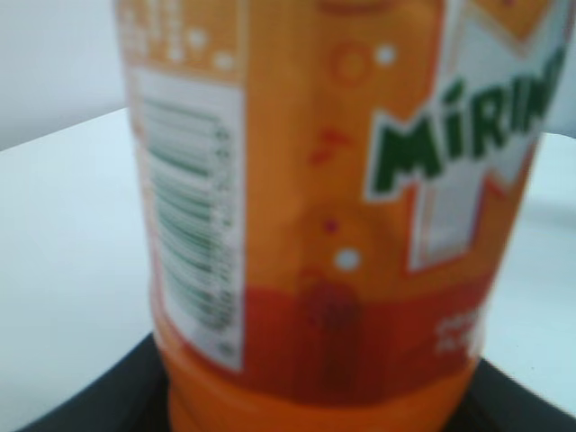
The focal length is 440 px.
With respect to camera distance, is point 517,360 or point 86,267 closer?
point 517,360

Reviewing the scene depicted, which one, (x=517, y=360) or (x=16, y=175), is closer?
(x=517, y=360)

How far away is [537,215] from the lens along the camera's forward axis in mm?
307

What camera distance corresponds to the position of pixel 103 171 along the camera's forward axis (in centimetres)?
36.5

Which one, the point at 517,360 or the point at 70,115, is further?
the point at 70,115

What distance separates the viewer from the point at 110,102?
55.9 centimetres

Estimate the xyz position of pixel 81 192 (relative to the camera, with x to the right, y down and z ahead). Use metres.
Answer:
(-0.156, -0.008, 0.332)

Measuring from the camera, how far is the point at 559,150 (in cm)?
44.9

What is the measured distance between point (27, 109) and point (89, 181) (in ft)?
0.653

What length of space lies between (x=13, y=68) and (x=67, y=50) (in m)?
0.063

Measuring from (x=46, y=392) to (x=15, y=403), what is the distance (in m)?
0.012

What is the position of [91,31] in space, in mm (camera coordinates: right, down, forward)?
(-232, -199, 518)

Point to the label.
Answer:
[332,207]

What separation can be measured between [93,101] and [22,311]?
37.5cm

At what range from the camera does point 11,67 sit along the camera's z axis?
1.497 ft

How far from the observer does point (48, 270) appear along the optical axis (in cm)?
25.6

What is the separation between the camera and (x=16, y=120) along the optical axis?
18.60 inches

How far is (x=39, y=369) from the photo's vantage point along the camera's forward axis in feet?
0.653
